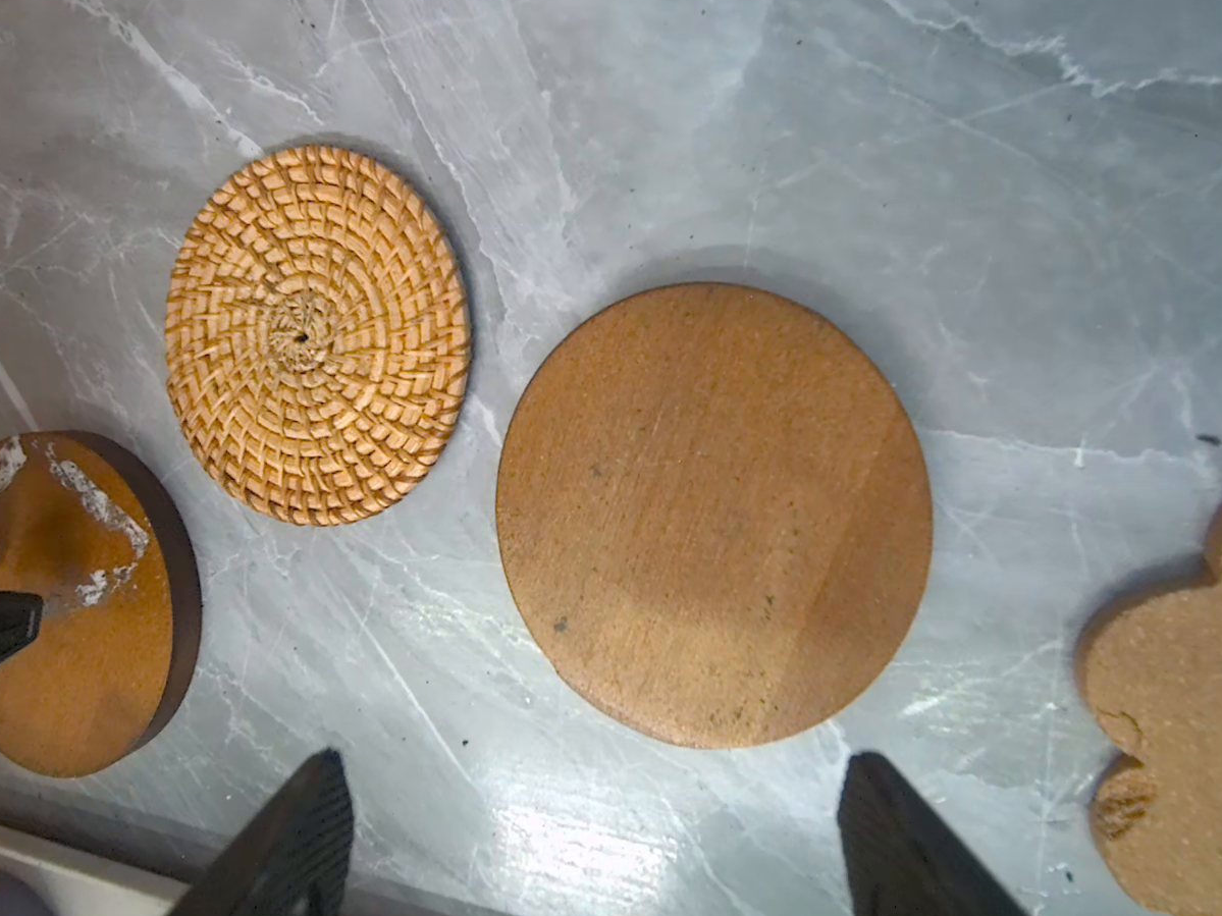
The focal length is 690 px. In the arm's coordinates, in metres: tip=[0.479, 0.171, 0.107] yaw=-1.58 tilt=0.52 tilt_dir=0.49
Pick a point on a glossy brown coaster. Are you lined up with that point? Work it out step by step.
Glossy brown coaster: at (713, 507)
Where the gripper would land: (699, 613)
Error right in the picture ≈ 0.004 m
Error up in the picture ≈ 0.025 m
Picture right, in the arm's axes = (cos(yaw), sin(yaw)) = (cos(-1.58), sin(-1.58)) = (-0.009, -1.000)
Picture up, in the arm's axes = (-sin(yaw), cos(yaw)) = (1.000, -0.009)
Move = error right × picture right + error up × picture up = 0.004 × (-0.009, -1.000) + 0.025 × (1.000, -0.009) = (0.025, -0.004) m
Target = tip + move = (0.479, 0.171) + (0.025, -0.004) = (0.504, 0.167) m
Length of the move = √(0.025² + (-0.004)²) = 0.025 m
Lined up (within 0.02 m)? 0.025 ≥ 0.02, so no
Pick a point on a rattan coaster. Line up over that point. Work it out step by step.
Rattan coaster: at (319, 333)
Where the gripper would land: (699, 613)
Error right in the picture ≈ -0.115 m
Error up in the picture ≈ 0.068 m
Picture right, in the arm's axes = (cos(yaw), sin(yaw)) = (cos(-1.58), sin(-1.58)) = (-0.009, -1.000)
Picture up, in the arm's axes = (-sin(yaw), cos(yaw)) = (1.000, -0.009)
Move = error right × picture right + error up × picture up = -0.115 × (-0.009, -1.000) + 0.068 × (1.000, -0.009) = (0.069, 0.114) m
Target = tip + move = (0.479, 0.171) + (0.069, 0.114) = (0.548, 0.285) m
Length of the move = √(0.069² + 0.114²) = 0.133 m
Lined up before moving (within 0.02 m)? 0.133 ≥ 0.02, so no
